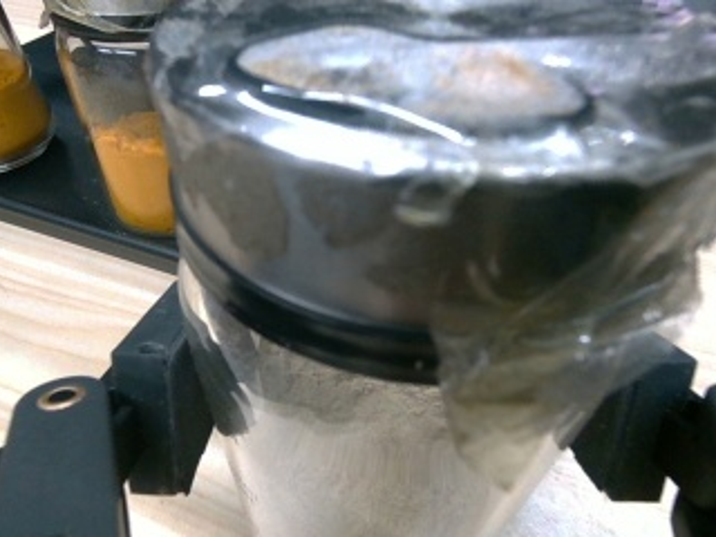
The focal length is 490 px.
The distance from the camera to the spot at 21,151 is 9.1 in.
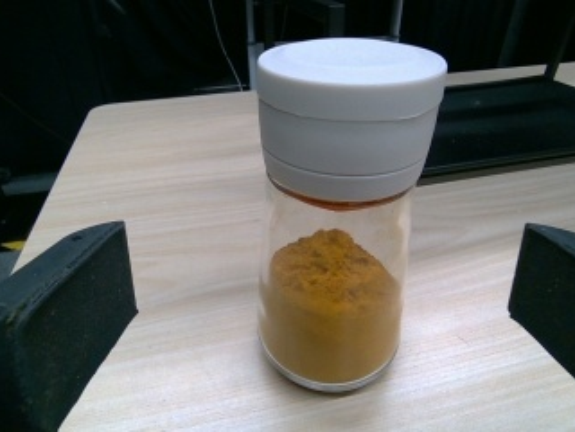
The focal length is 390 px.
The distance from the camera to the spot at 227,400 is 6.8 in.
